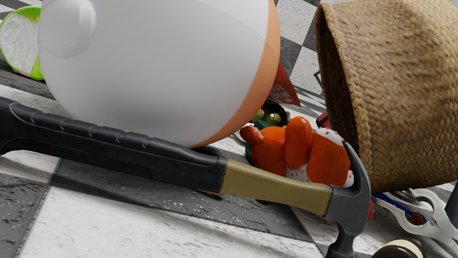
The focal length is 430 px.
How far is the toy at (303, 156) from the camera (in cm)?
54.0
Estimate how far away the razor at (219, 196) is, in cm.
53.2
